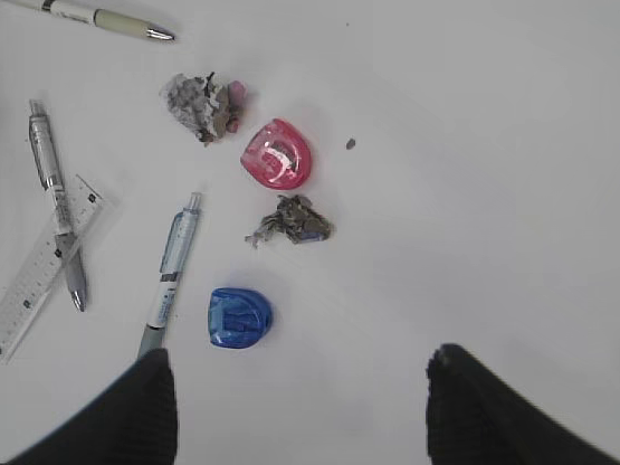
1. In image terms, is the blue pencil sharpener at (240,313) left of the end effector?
Yes.
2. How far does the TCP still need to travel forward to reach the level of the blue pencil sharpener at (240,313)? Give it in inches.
Around 7.9 inches.
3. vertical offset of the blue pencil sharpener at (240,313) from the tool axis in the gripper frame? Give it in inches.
Down 4.3 inches.
